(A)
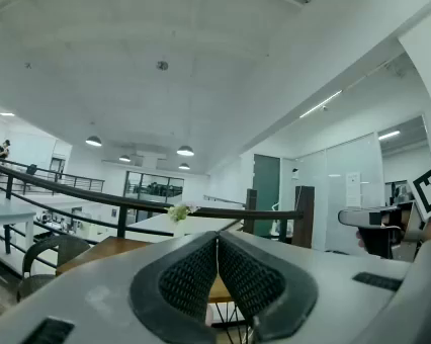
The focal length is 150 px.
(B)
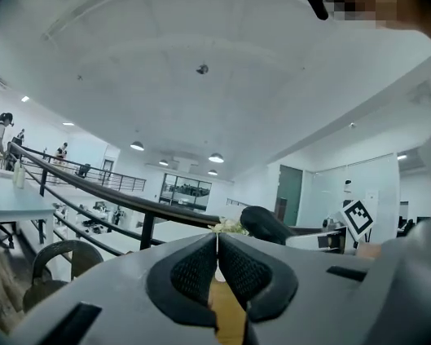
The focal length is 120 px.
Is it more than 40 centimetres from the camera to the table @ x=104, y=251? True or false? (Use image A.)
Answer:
True
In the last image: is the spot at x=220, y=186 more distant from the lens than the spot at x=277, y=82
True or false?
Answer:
True
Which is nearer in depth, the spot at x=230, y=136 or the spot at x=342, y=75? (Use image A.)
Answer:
The spot at x=342, y=75
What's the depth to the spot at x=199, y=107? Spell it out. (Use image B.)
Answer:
Three hundred thirty-three centimetres
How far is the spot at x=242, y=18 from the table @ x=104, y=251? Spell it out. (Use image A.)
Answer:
Three hundred one centimetres
